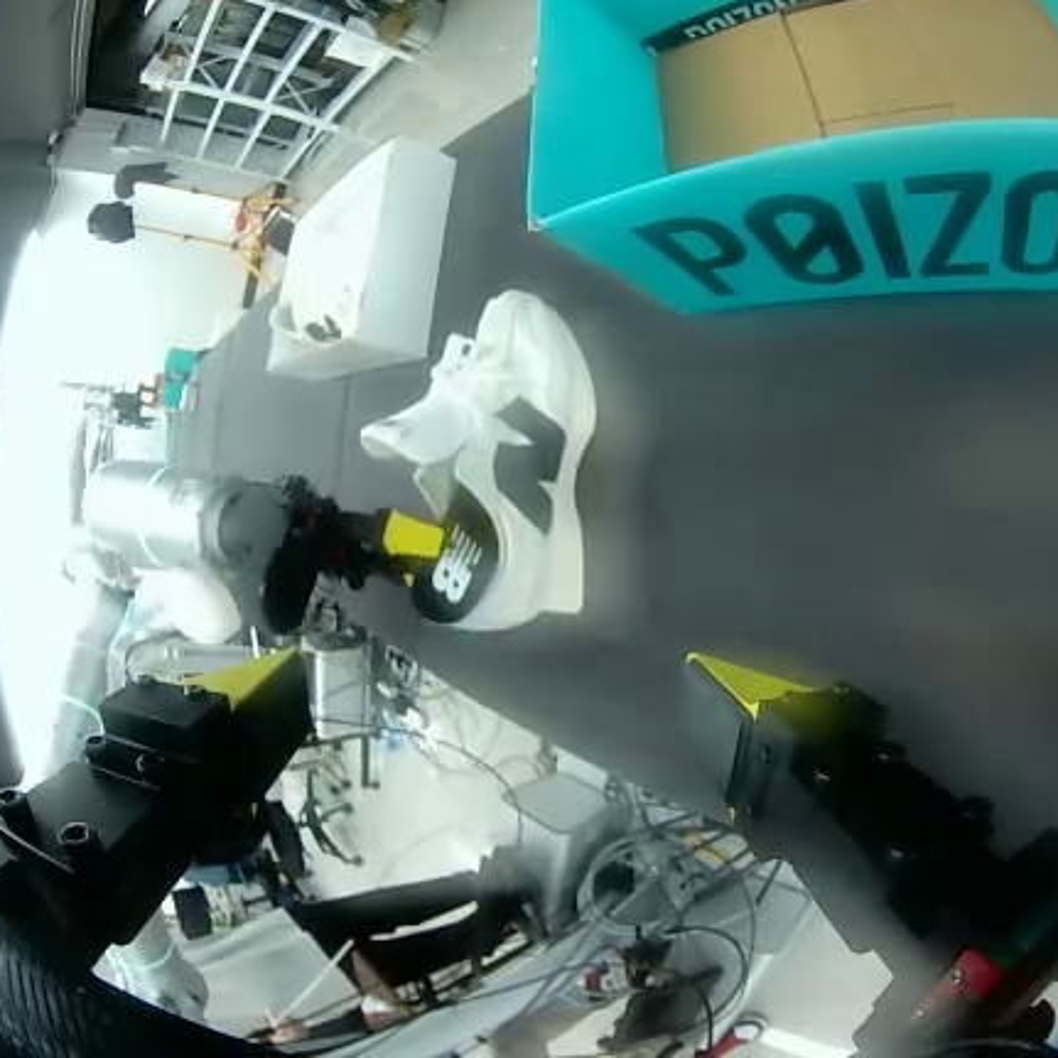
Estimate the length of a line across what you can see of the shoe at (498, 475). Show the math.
True span: about 23.6 cm
Edges: (451, 337), (544, 609)
Span in pixels = sqrt((544 - 451)^2 + (609 - 337)^2) = 287 px
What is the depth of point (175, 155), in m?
3.563
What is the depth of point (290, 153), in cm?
412.3
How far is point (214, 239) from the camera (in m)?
4.115
